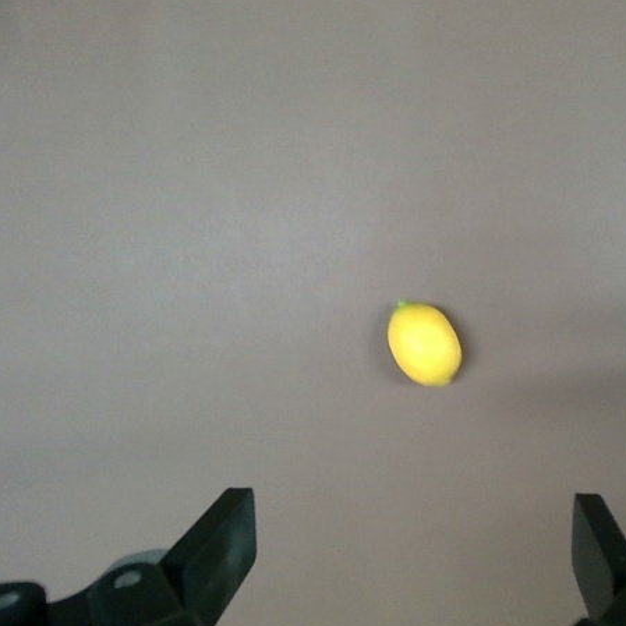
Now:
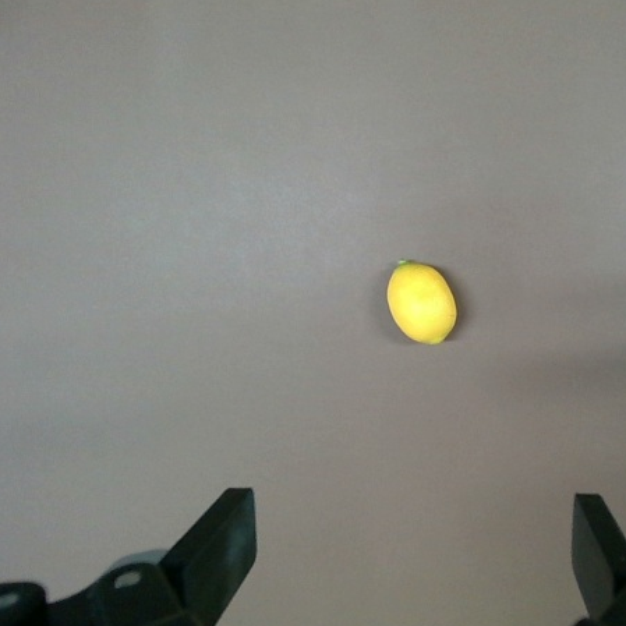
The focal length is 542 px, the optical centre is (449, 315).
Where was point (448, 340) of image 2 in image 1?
[452, 382]
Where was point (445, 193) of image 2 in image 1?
[446, 228]
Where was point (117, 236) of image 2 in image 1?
[107, 274]
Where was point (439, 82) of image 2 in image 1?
[440, 117]
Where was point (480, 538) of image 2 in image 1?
[485, 587]
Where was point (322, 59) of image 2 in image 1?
[321, 94]
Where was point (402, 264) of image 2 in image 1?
[403, 305]
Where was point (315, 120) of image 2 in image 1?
[314, 155]
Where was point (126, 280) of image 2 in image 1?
[115, 320]
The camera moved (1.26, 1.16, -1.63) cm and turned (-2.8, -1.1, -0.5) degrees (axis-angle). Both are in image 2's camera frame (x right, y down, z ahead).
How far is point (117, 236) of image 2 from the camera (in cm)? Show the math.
Same point in image 1: (107, 274)
Lens distortion: small
With the camera's turn undone = (107, 274) rotated by (2.8, 1.1, 0.5) degrees = (120, 245)
Parallax in y = 245 - 236 = 9 px, too small to triangulate
Depth by eye ≈ 56.4 cm
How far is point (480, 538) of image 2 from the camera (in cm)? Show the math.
Same point in image 1: (485, 587)
Lens distortion: small
With the camera's turn undone = (485, 587) rotated by (2.8, 1.1, 0.5) degrees = (492, 555)
Parallax in y = 555 - 538 = 17 px
Pixels from centre = 555 - 315 = 240 px
Depth = (focal length * move down - pixels from centre * move ahead) / parallax = (542 * 1.16 - 240 * (-1.63)) / 17 = (628.72 - (-391.2)) / 17 = 1019.92 / 17 = 60.0 cm
